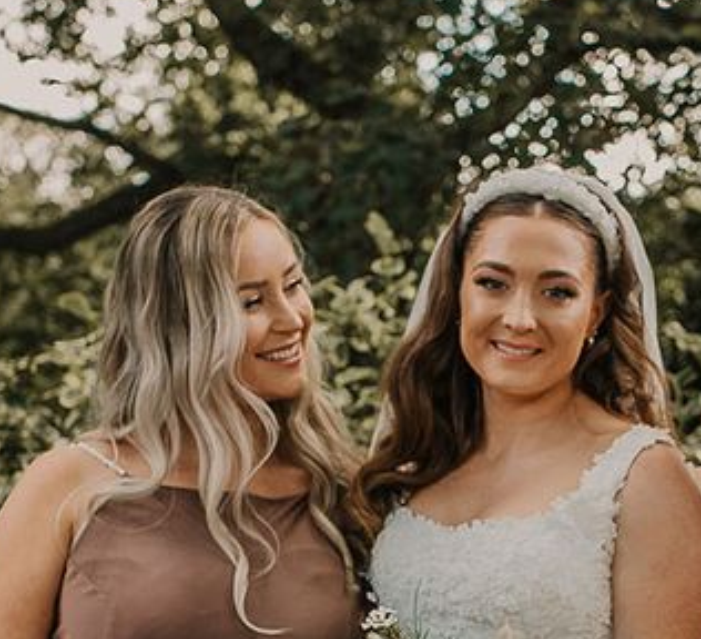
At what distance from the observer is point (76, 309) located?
545 cm

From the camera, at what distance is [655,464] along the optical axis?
3557mm

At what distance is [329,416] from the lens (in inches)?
156

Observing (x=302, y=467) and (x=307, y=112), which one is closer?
(x=302, y=467)

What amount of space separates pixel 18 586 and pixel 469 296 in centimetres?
101

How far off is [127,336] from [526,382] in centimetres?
78

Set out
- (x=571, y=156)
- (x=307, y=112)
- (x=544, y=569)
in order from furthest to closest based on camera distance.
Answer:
(x=307, y=112)
(x=571, y=156)
(x=544, y=569)

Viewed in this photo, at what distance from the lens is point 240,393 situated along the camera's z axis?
3.70 m

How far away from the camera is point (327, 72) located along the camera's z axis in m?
7.68

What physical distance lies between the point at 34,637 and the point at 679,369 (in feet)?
8.50

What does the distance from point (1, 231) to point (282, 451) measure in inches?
234

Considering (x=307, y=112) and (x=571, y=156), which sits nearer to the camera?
(x=571, y=156)

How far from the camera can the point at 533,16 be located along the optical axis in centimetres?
638

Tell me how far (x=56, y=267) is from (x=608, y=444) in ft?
21.3

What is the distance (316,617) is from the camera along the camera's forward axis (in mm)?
3589

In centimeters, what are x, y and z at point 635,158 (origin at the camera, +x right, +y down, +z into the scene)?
(99, -56, 668)

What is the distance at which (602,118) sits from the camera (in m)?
6.46

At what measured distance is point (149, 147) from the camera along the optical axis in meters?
9.46

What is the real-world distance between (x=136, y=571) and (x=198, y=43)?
566 centimetres

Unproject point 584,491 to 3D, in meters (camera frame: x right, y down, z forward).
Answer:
(0.43, 0.32, 3.55)

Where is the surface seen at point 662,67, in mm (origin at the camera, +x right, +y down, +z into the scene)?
(1089, -881, 6702)

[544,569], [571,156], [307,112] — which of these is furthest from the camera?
[307,112]

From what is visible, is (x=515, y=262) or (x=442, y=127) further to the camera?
(x=442, y=127)
